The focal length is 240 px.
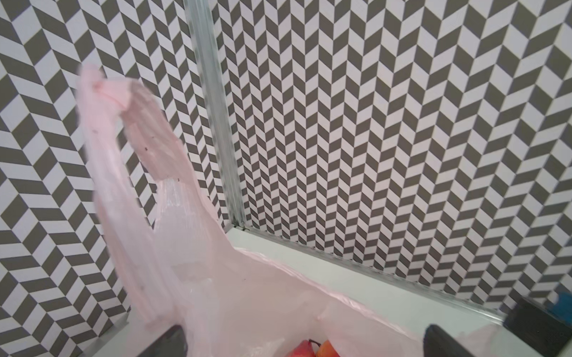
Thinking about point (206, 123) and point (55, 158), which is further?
point (206, 123)

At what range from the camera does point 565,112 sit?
0.29 metres

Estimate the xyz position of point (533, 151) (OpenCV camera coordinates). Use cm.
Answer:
(35.1, -3.7, 32.5)

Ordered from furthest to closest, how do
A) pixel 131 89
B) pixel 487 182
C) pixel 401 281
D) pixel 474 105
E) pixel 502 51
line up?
1. pixel 401 281
2. pixel 487 182
3. pixel 474 105
4. pixel 502 51
5. pixel 131 89

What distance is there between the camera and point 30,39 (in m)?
0.29

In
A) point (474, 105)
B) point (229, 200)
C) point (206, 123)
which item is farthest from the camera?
point (229, 200)

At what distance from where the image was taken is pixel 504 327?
15.8 cm

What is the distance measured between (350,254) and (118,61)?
547mm

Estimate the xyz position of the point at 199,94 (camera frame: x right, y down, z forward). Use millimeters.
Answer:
(-169, -154, 496)

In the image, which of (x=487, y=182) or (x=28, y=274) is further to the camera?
(x=487, y=182)

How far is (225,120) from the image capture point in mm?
538

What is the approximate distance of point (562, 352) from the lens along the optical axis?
133 millimetres

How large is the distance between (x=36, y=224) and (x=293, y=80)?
0.41 m

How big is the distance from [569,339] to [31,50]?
0.54m

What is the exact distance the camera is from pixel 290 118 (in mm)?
476

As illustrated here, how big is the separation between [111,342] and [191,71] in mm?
460

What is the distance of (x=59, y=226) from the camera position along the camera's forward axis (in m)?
0.33

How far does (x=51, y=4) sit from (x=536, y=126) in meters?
0.62

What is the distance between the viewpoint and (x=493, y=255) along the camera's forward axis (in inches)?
15.92

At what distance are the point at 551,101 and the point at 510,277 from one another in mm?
292

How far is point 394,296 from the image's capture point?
420mm

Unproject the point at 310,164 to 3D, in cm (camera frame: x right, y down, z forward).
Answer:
(5.5, -2.4, 50.0)

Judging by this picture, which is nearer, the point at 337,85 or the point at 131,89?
the point at 131,89
